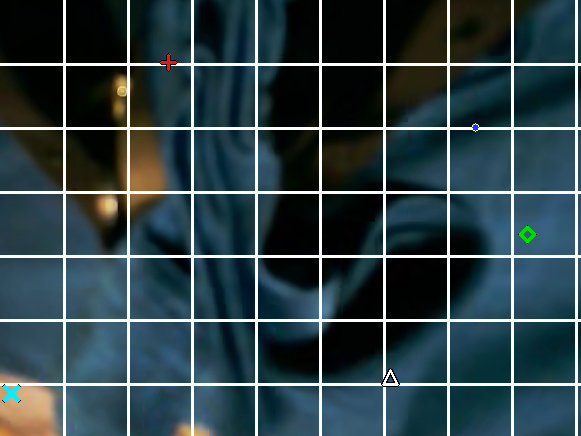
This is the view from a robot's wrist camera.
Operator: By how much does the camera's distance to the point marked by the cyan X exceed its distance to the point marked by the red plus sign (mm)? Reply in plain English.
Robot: The difference in camera distance, the point marked by the cyan X minus the point marked by the red plus sign, is 81 mm.
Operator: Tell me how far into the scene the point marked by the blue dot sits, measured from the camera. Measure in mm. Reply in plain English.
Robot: The estimated depth of the point marked by the blue dot from the camera is 127 mm.
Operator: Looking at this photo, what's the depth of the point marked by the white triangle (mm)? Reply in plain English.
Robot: From the viewpoint of this photo, the point marked by the white triangle is 129 mm away.
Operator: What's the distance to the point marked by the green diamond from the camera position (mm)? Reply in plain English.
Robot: Measured from the camera, the point marked by the green diamond is 128 mm away.
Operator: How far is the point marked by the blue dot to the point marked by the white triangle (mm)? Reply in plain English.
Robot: As the crow flies, the point marked by the blue dot to the point marked by the white triangle is 57 mm.
